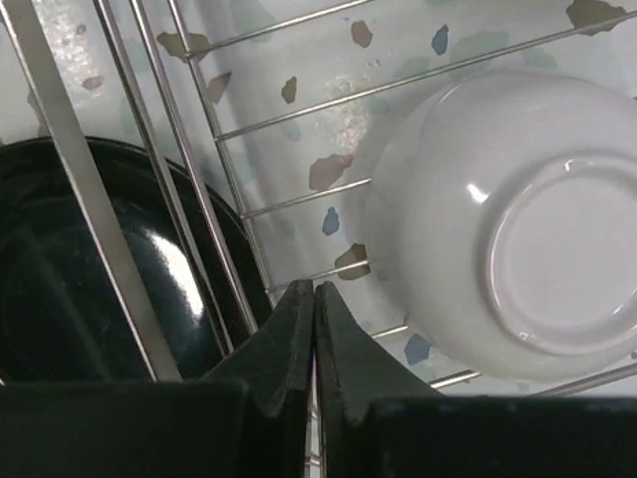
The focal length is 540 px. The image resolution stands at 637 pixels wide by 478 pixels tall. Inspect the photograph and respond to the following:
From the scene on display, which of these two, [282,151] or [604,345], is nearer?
[604,345]

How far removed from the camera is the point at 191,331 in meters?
0.229

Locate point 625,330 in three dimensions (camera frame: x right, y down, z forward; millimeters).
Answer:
(95, 28, 167)

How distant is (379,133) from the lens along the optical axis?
0.220 metres

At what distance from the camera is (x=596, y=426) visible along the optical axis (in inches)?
1.29

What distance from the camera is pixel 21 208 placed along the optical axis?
20.6 centimetres

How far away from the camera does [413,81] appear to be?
8.49 inches

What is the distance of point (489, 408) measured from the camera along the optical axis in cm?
3.3

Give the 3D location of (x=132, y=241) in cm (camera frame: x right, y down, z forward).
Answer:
(-7.6, 0.1, 21.9)

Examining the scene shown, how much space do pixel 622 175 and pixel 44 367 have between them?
0.229 meters

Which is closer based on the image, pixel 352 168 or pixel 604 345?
pixel 604 345

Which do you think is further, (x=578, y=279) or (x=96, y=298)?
(x=96, y=298)

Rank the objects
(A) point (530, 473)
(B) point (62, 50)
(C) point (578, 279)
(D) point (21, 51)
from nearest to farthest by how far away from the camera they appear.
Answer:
(A) point (530, 473) < (D) point (21, 51) < (C) point (578, 279) < (B) point (62, 50)

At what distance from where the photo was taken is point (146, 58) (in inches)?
8.20

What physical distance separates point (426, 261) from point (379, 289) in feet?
0.275

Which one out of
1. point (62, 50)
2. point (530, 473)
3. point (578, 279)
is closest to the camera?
point (530, 473)

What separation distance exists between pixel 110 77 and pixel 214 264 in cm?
8.4

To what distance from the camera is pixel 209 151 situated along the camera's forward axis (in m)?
0.217

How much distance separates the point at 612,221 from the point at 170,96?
0.148m

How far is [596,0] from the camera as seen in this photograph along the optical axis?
21.2 cm

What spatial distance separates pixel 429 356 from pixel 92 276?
14.9 centimetres

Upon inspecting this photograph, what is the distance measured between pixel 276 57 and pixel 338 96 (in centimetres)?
2.9

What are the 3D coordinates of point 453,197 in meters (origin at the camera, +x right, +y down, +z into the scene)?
(0.037, -0.012, 0.148)
